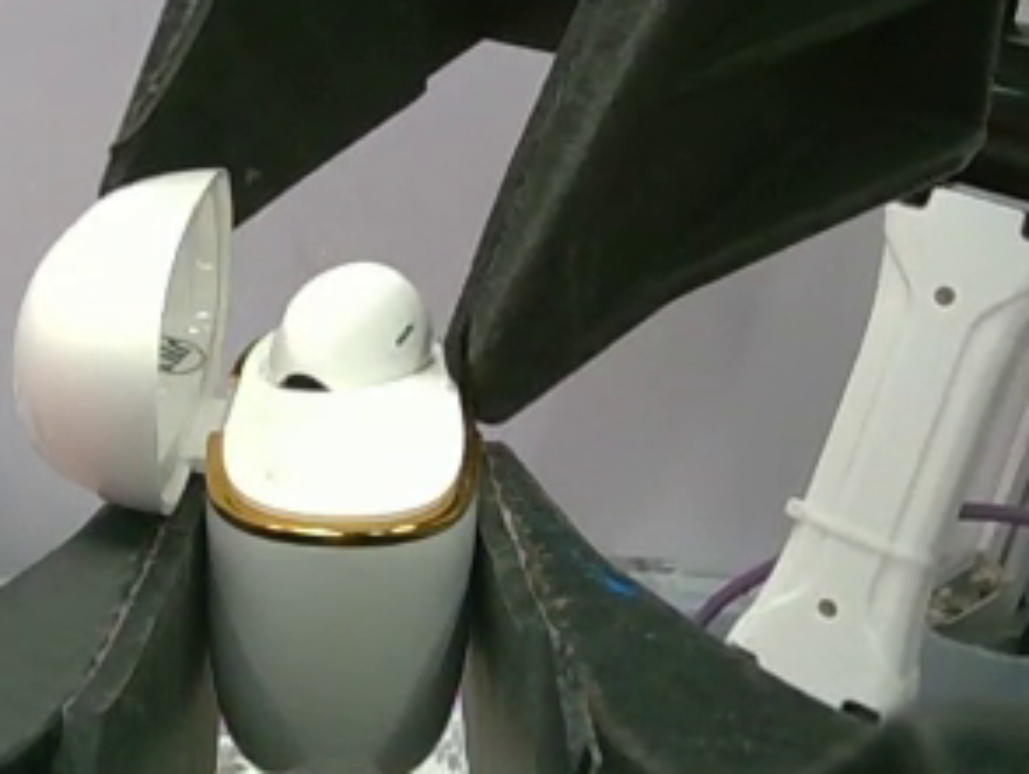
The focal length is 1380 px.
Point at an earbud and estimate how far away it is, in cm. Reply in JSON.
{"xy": [358, 327], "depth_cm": 13.1}
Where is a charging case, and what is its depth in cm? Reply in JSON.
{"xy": [341, 495], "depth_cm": 10.9}
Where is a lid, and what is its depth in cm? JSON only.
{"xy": [117, 351], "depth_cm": 10.5}
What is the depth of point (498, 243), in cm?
13.0
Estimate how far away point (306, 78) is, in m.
0.17
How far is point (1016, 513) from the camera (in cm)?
77.3
